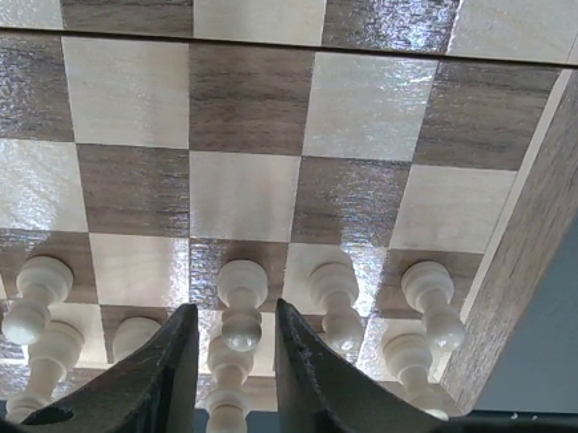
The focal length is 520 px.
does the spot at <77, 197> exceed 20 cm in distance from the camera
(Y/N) N.
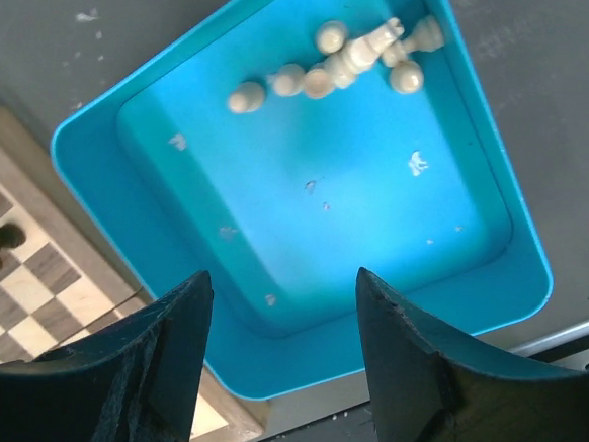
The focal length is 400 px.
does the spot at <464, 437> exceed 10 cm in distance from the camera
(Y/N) N.
